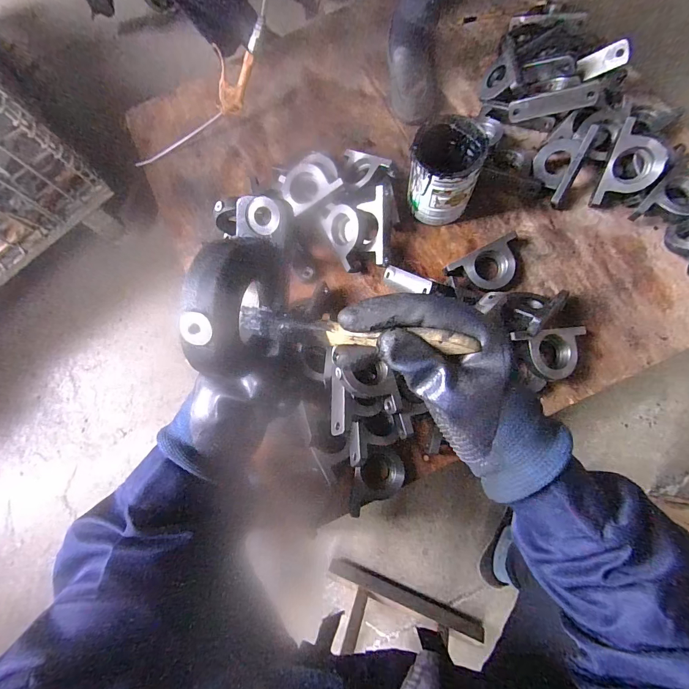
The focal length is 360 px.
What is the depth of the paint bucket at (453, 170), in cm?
68.9
